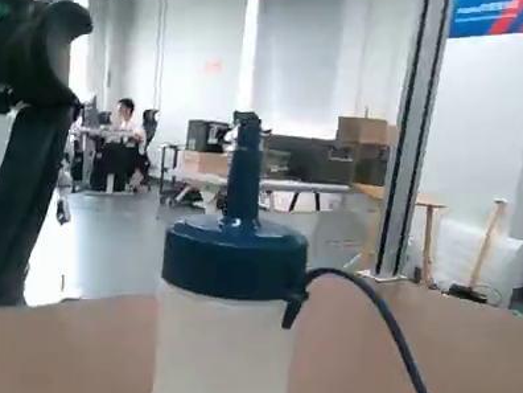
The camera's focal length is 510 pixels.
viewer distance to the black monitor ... 2487 millimeters
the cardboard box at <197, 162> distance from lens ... 2437 millimeters
